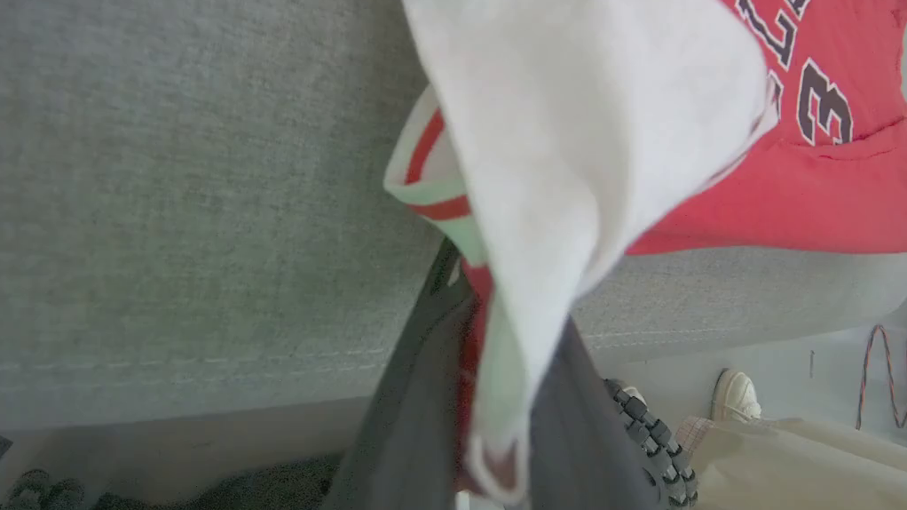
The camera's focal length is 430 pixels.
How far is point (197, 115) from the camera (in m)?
0.09
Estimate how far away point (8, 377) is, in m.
0.08
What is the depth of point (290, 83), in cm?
9.6
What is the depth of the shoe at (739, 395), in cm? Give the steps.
Real size ≈ 8.4 cm
Edges: (713, 394), (756, 396)
Size in the image = √((756 − 713)² + (396 − 394)²) = 43 px
Distance from the camera = focal length × real size / size in the image = 430 × 8.4 / 43 = 84.0 cm
